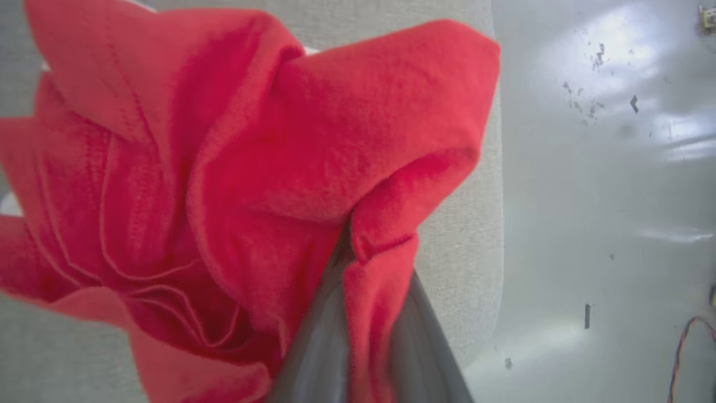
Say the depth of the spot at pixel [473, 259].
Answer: 209 mm
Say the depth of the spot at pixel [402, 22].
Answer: 180 mm
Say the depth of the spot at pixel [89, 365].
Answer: 113 mm
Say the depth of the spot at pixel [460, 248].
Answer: 207 mm
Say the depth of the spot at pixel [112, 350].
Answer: 116 mm
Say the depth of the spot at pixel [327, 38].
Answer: 157 mm
